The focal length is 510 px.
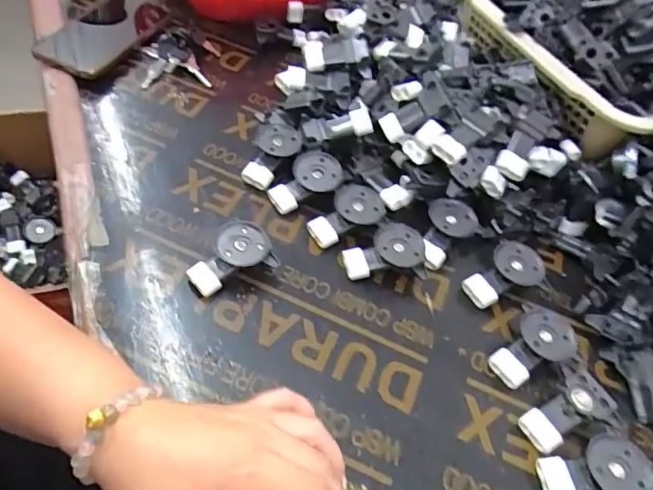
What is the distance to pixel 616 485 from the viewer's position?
0.352m

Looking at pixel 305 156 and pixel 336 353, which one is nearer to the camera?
pixel 336 353

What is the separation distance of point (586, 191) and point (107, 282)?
0.444 metres

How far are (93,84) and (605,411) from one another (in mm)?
544

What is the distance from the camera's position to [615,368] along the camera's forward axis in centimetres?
43.4

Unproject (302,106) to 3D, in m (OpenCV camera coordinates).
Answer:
(-0.023, -0.135, 0.496)

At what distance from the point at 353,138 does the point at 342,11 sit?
8.20 inches

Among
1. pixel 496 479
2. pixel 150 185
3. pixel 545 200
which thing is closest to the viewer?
pixel 496 479

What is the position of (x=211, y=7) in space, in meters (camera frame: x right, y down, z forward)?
(-0.142, -0.293, 0.623)

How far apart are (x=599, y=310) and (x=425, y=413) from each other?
19.1 centimetres

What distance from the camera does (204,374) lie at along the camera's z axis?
0.367 m

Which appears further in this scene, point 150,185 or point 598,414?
point 150,185

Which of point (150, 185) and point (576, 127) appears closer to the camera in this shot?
point (150, 185)

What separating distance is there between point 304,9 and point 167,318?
432 mm

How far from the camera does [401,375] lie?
0.398 metres

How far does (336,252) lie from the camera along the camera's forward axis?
451 mm

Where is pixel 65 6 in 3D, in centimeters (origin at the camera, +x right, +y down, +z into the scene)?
(-33.2, -30.3, 63.3)

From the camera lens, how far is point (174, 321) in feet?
1.260

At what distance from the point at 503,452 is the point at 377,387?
99 mm

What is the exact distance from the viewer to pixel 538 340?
1.343ft

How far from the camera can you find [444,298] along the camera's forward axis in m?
0.448

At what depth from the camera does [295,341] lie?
397 millimetres

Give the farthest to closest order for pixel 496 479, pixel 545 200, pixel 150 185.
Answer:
1. pixel 545 200
2. pixel 150 185
3. pixel 496 479
